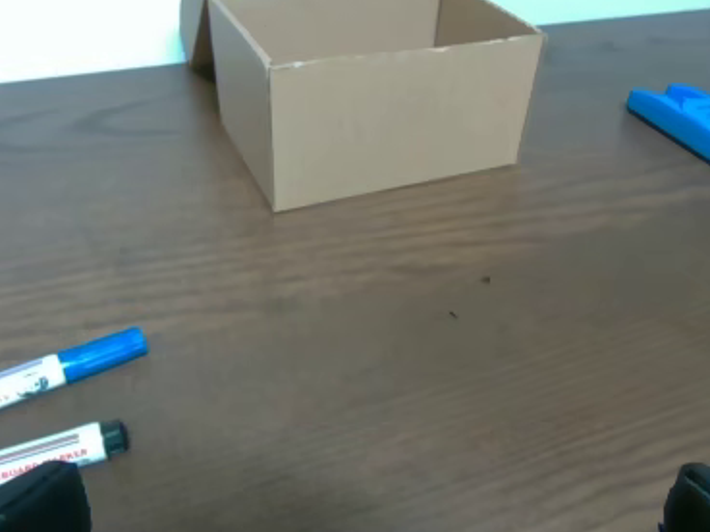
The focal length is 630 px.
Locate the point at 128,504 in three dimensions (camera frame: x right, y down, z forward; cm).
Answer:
(-9.0, 9.5, 25.0)

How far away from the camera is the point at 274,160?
38.3 cm

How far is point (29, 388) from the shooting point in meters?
0.281

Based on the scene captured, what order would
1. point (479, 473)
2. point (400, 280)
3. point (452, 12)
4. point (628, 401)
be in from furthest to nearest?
point (452, 12), point (400, 280), point (628, 401), point (479, 473)

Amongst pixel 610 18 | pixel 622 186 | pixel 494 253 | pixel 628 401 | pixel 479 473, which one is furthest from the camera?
pixel 610 18

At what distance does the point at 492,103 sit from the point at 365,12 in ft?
0.458

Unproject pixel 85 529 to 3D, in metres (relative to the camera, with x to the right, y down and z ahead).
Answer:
(-0.044, 0.043, 0.102)

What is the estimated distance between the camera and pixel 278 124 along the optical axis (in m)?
0.367

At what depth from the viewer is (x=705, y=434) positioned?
0.287m

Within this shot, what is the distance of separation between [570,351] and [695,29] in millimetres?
608

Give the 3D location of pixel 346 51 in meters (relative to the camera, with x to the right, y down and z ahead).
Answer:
(-0.006, -0.171, 0.502)

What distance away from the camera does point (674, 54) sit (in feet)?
2.210

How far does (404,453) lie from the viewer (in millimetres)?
273

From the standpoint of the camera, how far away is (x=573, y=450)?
0.911 ft

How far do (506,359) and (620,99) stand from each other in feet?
1.196

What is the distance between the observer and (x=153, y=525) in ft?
0.800

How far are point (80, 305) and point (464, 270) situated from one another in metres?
0.215

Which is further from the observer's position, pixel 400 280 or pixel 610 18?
pixel 610 18

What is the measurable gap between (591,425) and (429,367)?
81 mm

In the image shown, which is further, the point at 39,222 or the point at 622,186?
the point at 622,186

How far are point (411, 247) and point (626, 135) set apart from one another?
0.251 m

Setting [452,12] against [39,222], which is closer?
[39,222]

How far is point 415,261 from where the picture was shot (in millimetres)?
378
